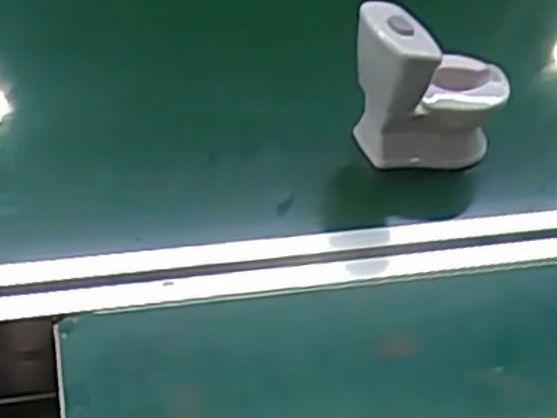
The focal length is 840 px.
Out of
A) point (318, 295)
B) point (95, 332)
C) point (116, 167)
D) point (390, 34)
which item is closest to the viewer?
point (95, 332)

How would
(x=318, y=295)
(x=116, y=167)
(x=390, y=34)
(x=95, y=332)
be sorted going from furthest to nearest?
(x=116, y=167) > (x=390, y=34) > (x=318, y=295) > (x=95, y=332)

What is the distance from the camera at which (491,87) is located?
0.544 metres

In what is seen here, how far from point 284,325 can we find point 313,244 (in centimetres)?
4.9

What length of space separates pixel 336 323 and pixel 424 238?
0.073m

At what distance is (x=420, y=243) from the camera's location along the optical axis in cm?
49.5

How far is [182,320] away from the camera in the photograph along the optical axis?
445 mm

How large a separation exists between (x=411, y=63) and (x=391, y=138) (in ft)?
0.204

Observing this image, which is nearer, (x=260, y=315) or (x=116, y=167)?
(x=260, y=315)

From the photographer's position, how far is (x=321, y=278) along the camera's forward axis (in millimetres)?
470

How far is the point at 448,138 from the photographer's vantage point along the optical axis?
549mm

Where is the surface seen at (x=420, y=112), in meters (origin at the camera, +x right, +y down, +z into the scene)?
(0.088, -0.060, 0.526)

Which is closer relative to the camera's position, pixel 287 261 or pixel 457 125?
pixel 287 261

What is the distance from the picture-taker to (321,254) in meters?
0.479

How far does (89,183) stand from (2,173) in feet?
0.456

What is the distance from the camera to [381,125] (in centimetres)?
53.7

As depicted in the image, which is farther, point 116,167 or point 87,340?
point 116,167

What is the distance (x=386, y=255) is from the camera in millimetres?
482

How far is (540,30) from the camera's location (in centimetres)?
178.2

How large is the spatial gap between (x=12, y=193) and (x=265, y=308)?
1.406 ft

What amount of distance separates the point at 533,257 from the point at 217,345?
192 millimetres

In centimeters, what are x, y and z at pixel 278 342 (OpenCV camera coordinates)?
(0.0, 7.7, 48.9)

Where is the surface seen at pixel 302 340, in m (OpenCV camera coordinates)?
(0.014, 0.077, 0.492)
